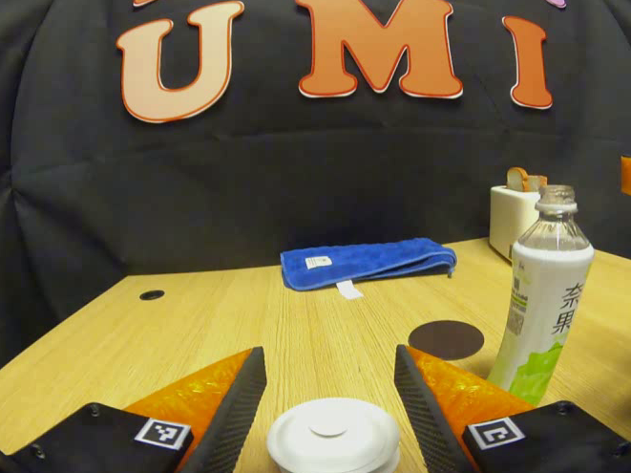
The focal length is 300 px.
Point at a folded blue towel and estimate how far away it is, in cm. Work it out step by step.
Position in the image: (368, 261)
Opposite edges: (281, 272), (453, 253)
Apparent size = sqrt((453 - 281)^2 + (272 - 253)^2) = 173 px
Real size: about 34.4 cm
Depth = focal length * real size / apparent size = 300 * 34.4 / 173 = 59.7 cm
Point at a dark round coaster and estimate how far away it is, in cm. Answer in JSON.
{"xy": [446, 339], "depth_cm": 34.0}
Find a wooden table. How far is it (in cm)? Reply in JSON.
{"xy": [193, 333], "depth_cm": 39.5}
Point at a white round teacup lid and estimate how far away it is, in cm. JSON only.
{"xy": [334, 443], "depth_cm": 13.6}
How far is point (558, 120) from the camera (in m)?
0.56
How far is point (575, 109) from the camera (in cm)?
54.8
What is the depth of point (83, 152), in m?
0.51
